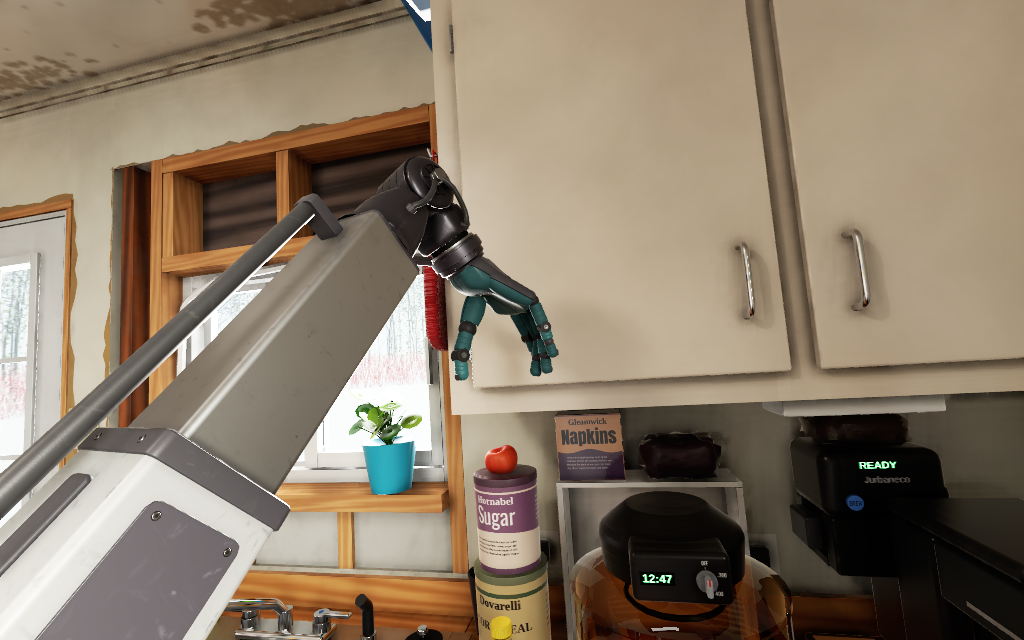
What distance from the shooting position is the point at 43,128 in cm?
145.5

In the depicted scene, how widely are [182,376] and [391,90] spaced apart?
108.5 centimetres

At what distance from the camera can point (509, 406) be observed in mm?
715

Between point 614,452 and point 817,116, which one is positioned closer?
point 817,116

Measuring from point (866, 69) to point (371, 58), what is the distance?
1.103 m

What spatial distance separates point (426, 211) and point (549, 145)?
13.10 inches

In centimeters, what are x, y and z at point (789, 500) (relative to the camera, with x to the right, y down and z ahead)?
(55.8, 36.3, 89.8)

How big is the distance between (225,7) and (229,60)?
0.517 feet

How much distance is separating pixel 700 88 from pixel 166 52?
152.6cm

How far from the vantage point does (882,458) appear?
2.325ft

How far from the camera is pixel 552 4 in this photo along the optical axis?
2.401 feet

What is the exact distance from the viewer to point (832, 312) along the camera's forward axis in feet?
1.989

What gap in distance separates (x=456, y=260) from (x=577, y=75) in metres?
0.423

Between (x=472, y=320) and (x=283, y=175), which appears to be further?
(x=283, y=175)

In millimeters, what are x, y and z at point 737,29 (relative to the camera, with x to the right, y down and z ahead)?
(335, -432, 663)

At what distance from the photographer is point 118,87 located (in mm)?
1387

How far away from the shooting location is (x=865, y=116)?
0.616 metres

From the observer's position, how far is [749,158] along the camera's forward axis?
2.118 feet

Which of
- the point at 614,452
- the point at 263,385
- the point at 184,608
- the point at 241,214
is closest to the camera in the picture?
the point at 184,608

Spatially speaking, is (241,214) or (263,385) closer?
(263,385)

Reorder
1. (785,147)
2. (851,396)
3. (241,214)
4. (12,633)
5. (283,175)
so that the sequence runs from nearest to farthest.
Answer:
1. (12,633)
2. (851,396)
3. (785,147)
4. (283,175)
5. (241,214)

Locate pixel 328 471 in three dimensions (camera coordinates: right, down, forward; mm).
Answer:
(-493, 407, 1198)

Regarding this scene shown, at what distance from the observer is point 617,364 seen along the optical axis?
2.178ft
